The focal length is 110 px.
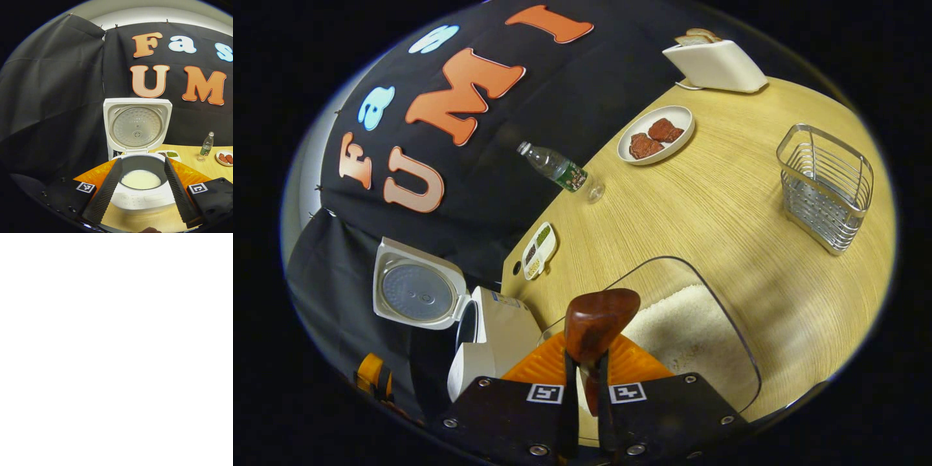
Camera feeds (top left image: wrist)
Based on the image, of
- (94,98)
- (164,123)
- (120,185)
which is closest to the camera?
(120,185)

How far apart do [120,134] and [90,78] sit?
0.667 meters

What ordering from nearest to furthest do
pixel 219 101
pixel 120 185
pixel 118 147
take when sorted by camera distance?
pixel 120 185 → pixel 118 147 → pixel 219 101

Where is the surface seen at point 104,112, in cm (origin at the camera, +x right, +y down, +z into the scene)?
(-3.9, -1.5, 33.4)

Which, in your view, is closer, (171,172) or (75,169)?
(171,172)

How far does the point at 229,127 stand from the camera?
1.378ft

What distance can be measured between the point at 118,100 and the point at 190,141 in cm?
72.8

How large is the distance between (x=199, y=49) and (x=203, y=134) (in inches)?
31.27

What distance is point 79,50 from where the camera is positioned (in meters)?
0.634

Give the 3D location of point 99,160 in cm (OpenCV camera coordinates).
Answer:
(-20.4, 51.7, 99.5)

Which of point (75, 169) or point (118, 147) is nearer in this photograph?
point (118, 147)

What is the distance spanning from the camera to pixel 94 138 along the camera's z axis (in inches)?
37.25

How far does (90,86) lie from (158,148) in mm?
787

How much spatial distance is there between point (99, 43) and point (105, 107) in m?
0.931

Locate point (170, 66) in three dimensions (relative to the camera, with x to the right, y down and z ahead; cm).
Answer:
(38.4, -44.6, 62.7)

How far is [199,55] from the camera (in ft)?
1.515

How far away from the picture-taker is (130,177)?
377 mm

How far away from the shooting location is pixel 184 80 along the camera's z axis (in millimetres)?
594

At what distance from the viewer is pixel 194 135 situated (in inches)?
24.81

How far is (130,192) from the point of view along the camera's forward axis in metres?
0.212

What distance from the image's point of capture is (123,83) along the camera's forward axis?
0.912 meters

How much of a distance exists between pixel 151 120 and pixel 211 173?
50.2 cm

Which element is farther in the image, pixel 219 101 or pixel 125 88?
pixel 125 88
